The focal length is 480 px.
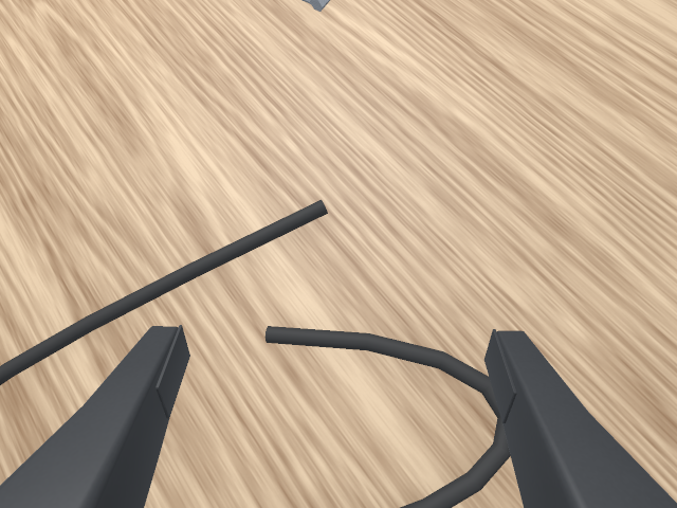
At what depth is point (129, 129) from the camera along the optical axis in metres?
0.221

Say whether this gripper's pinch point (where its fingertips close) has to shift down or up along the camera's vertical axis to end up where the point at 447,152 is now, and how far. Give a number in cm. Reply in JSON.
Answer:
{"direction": "up", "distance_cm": 6.3}

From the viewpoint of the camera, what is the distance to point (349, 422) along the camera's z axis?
161 mm

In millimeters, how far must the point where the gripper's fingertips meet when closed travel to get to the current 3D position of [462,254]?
76

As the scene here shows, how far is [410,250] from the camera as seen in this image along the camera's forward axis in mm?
181

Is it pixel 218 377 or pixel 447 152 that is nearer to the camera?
pixel 218 377

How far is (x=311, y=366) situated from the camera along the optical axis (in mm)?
170

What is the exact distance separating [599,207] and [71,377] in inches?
8.16

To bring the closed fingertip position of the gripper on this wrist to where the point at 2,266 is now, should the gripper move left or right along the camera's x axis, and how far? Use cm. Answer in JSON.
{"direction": "left", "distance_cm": 14.2}

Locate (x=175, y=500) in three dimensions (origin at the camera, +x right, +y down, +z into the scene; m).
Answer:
(-0.055, 0.082, 0.160)

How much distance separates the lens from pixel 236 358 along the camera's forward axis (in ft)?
0.573

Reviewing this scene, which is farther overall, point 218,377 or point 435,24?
point 435,24

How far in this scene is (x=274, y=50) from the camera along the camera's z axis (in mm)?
227

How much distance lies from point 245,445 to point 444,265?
95mm

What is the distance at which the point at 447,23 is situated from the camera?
21.9 cm

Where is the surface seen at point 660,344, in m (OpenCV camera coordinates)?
(0.106, 0.030, 0.157)

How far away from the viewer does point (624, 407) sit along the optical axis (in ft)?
0.498

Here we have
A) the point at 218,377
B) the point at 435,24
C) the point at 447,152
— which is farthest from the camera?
the point at 435,24

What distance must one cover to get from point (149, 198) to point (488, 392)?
6.10 inches

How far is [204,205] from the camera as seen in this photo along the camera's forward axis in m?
0.200

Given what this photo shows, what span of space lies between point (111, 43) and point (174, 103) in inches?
2.23

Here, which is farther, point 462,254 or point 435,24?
point 435,24

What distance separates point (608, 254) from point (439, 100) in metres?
0.091

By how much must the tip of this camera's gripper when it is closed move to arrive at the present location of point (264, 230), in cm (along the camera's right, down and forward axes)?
(-2.8, -3.2, 6.4)

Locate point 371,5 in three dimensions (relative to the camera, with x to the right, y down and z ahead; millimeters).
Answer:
(16, -119, 229)

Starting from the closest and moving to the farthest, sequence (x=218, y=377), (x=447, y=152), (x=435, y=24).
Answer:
1. (x=218, y=377)
2. (x=447, y=152)
3. (x=435, y=24)

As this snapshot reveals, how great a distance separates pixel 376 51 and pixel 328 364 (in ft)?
0.466
